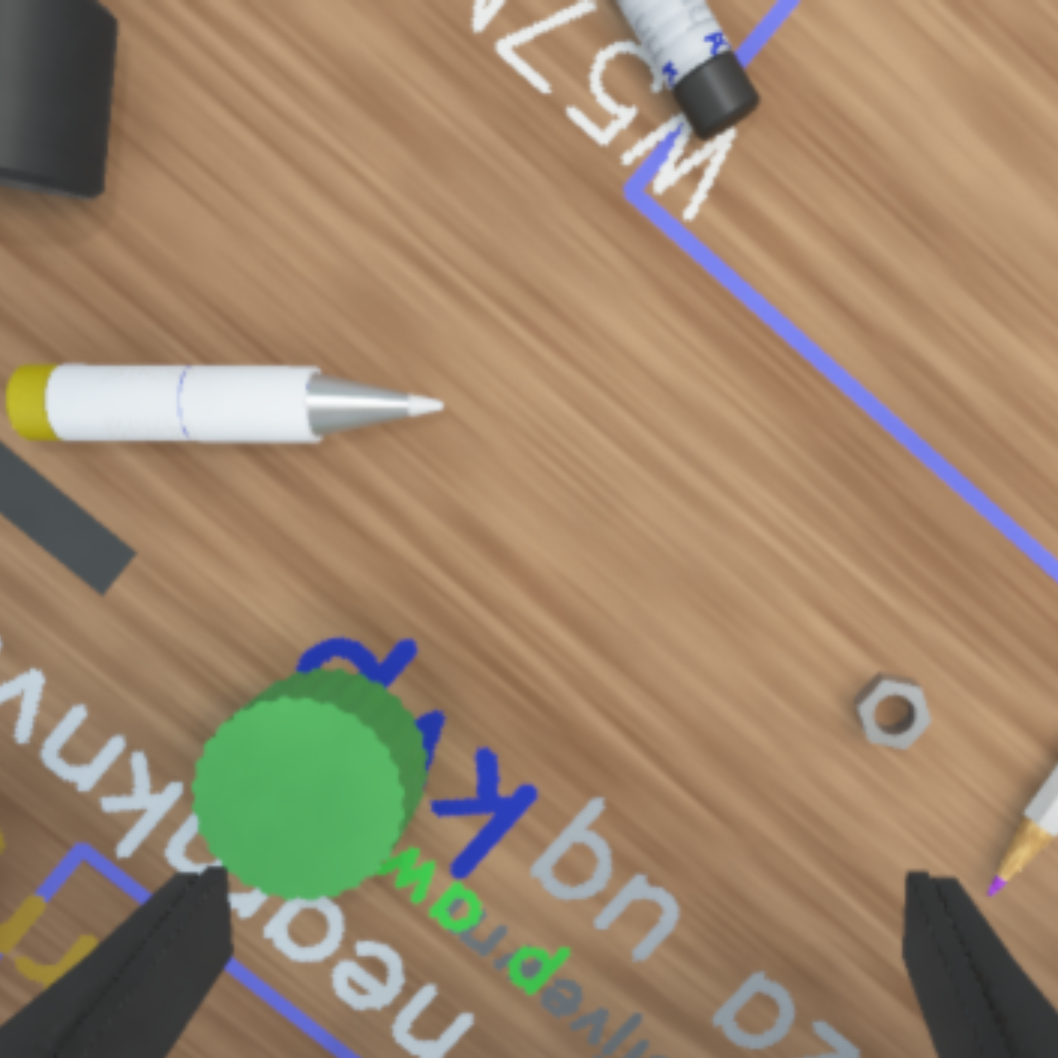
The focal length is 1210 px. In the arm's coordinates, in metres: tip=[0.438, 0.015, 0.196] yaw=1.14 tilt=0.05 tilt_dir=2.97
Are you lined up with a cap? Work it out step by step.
Cap: at (310, 783)
Spot straight below the gripper: (633, 592)
Error right in the image ≈ -0.074 m
Error up in the image ≈ -0.040 m
Image right, in the arm's axes = (cos(yaw), sin(yaw)) = (cos(1.14), sin(1.14)) = (0.418, 0.909)
Image up, in the arm's axes = (-sin(yaw), cos(yaw)) = (-0.909, 0.418)
Move = error right * image right + error up * image up = -0.074 * (0.418, 0.909) + (-0.040) * (-0.909, 0.418) = (0.005, -0.084) m
Goal = tip + move = (0.438, 0.015) + (0.005, -0.084) = (0.443, -0.069) m
Distance to move = sqrt(0.005^2 + (-0.084)^2) = 0.084 m
Lined up (within 0.02 m)? 0.084 >= 0.02, so no
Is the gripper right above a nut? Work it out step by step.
Nut: at (903, 729)
Spot straight below the gripper: (633, 592)
Error right in the image ≈ 0.067 m
Error up in the image ≈ -0.032 m
Image right, in the arm's axes = (cos(yaw), sin(yaw)) = (cos(1.14), sin(1.14)) = (0.418, 0.909)
Image up, in the arm's axes = (-sin(yaw), cos(yaw)) = (-0.909, 0.418)
Move = error right * image right + error up * image up = 0.067 * (0.418, 0.909) + (-0.032) * (-0.909, 0.418) = (0.057, 0.048) m
Goal = tip + move = (0.438, 0.015) + (0.057, 0.048) = (0.495, 0.063) m
Distance to move = sqrt(0.057^2 + 0.048^2) = 0.075 m
Lined up (within 0.02 m)? 0.075 >= 0.02, so no
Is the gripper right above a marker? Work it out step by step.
Marker: at (196, 403)
Spot straight below the gripper: (633, 592)
Error right in the image ≈ -0.099 m
Error up in the image ≈ 0.048 m
Image right, in the arm's axes = (cos(yaw), sin(yaw)) = (cos(1.14), sin(1.14)) = (0.418, 0.909)
Image up, in the arm's axes = (-sin(yaw), cos(yaw)) = (-0.909, 0.418)
Move = error right * image right + error up * image up = -0.099 * (0.418, 0.909) + 0.048 * (-0.909, 0.418) = (-0.085, -0.070) m
Goal = tip + move = (0.438, 0.015) + (-0.085, -0.070) = (0.353, -0.055) m
Distance to move = sqrt((-0.085)^2 + (-0.070)^2) = 0.110 m
Lined up (within 0.02 m)? 0.110 >= 0.02, so no
